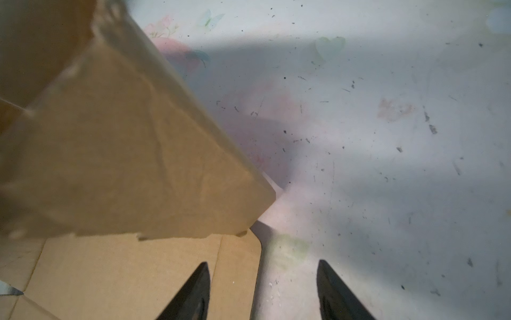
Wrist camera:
What distance separates the flat cardboard near (124, 166) from the camera?
Answer: 5.4 cm
Work out how far left or right the flat cardboard near (124, 166) is from the claw.
Answer: left 4.1 cm
